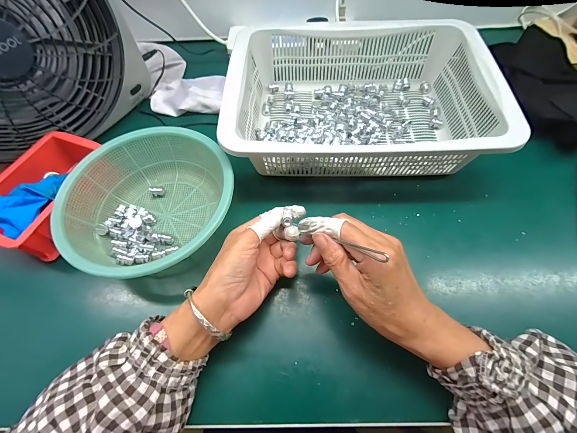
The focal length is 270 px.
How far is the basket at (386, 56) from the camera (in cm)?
38.2
